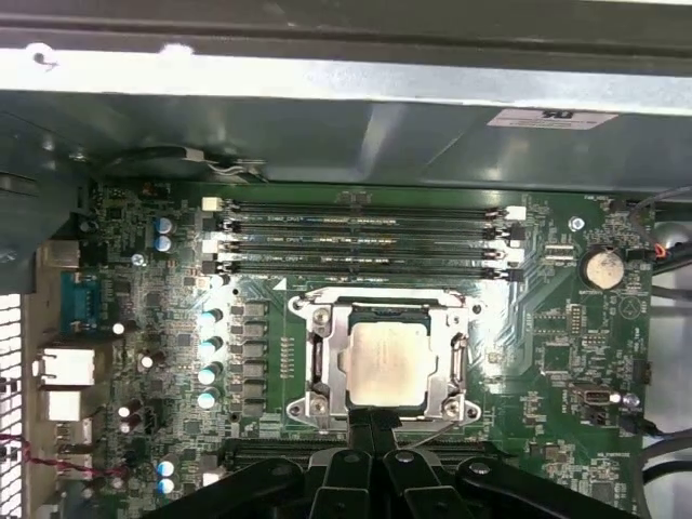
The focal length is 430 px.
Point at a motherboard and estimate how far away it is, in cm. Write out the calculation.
Pixel: (255, 310)
Edge pixels: (107, 349), (645, 358)
Span in pixels = √((645 - 107)² + (358 - 349)²) = 538 px
Physical span ≈ 28.1 cm
Depth = focal length · physical span / span in pixels = 430 · 28.1 / 538 = 22.5 cm
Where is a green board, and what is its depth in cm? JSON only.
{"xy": [546, 332], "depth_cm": 22.8}
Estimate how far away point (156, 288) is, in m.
0.22
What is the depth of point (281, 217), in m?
0.22
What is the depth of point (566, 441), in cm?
23.1
